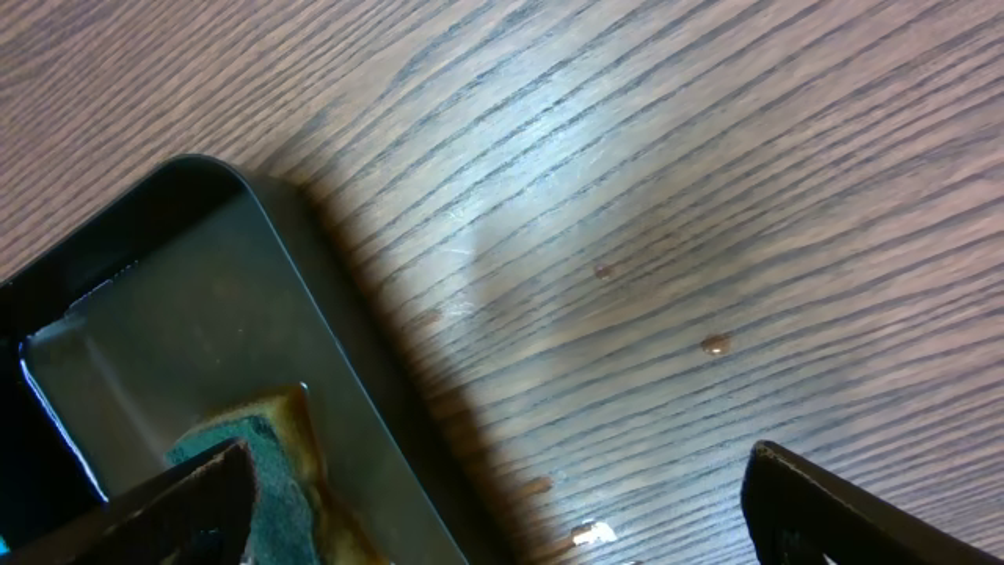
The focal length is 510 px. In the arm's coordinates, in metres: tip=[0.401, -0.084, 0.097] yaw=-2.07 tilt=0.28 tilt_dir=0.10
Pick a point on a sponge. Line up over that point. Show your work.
Sponge: at (305, 531)
Spot straight below the gripper: (542, 320)
Gap right in the picture ≈ -0.090 m
Gap up in the picture ≈ -0.083 m
Picture right, in the arm's axes = (cos(yaw), sin(yaw)) = (cos(-2.07), sin(-2.07)) = (-0.479, -0.878)
Picture up, in the arm's axes = (-sin(yaw), cos(yaw)) = (0.878, -0.479)
Move = gap right * picture right + gap up * picture up = -0.090 * (-0.479, -0.878) + (-0.083) * (0.878, -0.479) = (-0.030, 0.119) m
New position = tip + move = (0.401, -0.084) + (-0.030, 0.119) = (0.371, 0.035) m
Distance to move = sqrt((-0.030)^2 + 0.119^2) = 0.123 m
Already lined up (within 0.02 m)? 0.123 >= 0.02, so no
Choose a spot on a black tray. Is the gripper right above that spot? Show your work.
Black tray: at (190, 306)
Spot straight below the gripper: (542, 320)
Gap right in the picture ≈ -0.152 m
Gap up in the picture ≈ -0.001 m
Picture right, in the arm's axes = (cos(yaw), sin(yaw)) = (cos(-2.07), sin(-2.07)) = (-0.479, -0.878)
Picture up, in the arm's axes = (-sin(yaw), cos(yaw)) = (0.878, -0.479)
Move = gap right * picture right + gap up * picture up = -0.152 * (-0.479, -0.878) + (-0.001) * (0.878, -0.479) = (0.072, 0.134) m
New position = tip + move = (0.401, -0.084) + (0.072, 0.134) = (0.473, 0.050) m
Distance to move = sqrt(0.072^2 + 0.134^2) = 0.152 m
Lined up (within 0.02 m)? 0.152 >= 0.02, so no
